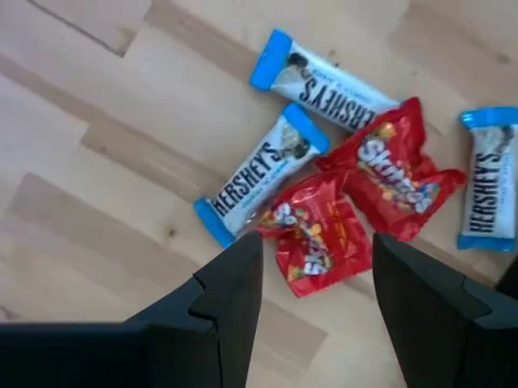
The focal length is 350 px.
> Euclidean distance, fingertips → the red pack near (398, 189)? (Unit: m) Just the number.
0.112
